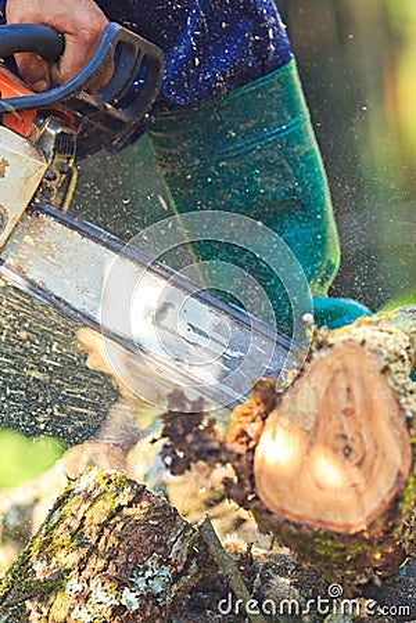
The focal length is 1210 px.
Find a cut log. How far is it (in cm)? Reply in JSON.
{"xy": [334, 445], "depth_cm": 122.8}
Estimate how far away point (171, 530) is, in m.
1.47
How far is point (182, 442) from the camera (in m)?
1.28
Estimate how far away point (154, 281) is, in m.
1.56
